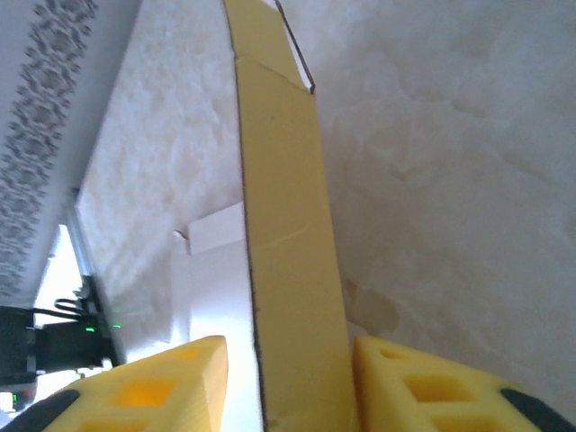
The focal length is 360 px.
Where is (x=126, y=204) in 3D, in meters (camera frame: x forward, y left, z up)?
(0.455, 0.209, 0.020)

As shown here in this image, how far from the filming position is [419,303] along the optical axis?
7.01 inches

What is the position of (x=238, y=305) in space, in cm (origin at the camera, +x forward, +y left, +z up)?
(27.8, 3.9, -6.7)

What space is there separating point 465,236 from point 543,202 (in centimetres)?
3.4

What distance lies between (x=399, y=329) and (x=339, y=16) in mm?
200

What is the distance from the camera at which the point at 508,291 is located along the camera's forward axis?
15.1cm

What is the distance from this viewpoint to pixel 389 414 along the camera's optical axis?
64 mm

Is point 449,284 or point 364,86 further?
point 364,86

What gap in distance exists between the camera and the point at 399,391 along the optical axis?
64 millimetres

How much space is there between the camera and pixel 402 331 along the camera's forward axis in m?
0.18

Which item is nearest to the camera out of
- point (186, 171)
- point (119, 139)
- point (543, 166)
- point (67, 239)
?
point (543, 166)

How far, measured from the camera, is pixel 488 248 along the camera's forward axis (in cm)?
15.9

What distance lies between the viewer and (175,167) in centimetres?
37.1

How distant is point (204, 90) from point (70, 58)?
0.33m

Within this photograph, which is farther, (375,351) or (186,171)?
(186,171)

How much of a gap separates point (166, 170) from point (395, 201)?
0.895 feet

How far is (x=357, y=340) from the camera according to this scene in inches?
3.44

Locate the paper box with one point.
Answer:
(278, 225)
